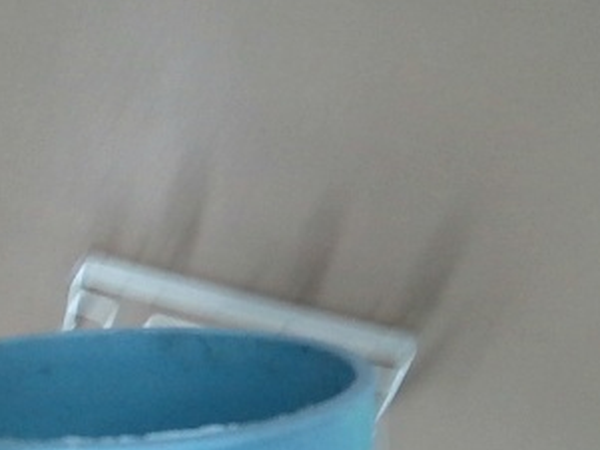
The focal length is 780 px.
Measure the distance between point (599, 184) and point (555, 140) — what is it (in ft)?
0.127

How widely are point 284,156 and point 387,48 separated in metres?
0.082

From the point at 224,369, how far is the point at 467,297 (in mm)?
366

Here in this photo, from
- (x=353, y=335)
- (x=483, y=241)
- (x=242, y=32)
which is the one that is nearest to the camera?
(x=242, y=32)

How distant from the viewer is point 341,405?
10.0cm

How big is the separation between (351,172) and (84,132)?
160 mm

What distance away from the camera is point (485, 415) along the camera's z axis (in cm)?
55.5

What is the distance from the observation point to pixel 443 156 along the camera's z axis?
459 millimetres

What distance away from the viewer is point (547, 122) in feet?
1.468

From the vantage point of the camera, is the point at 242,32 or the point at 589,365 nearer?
the point at 242,32

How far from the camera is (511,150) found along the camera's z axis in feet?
1.496

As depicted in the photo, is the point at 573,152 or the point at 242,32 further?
the point at 573,152

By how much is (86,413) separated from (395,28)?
0.320m

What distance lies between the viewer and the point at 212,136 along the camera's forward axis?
45.6 cm

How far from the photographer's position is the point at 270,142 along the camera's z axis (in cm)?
45.7

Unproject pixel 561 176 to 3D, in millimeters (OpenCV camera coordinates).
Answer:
(144, -26, 463)

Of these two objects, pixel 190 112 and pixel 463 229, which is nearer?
pixel 190 112

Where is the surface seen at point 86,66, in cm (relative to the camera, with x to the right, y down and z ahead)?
(-12.1, -9.0, 43.6)

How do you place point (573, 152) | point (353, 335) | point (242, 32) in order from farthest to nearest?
point (353, 335) > point (573, 152) > point (242, 32)

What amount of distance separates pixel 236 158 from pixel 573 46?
0.186m

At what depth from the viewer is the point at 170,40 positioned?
0.428 meters

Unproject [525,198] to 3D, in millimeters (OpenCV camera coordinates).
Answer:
(128, -14, 470)

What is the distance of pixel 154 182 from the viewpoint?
0.471 metres
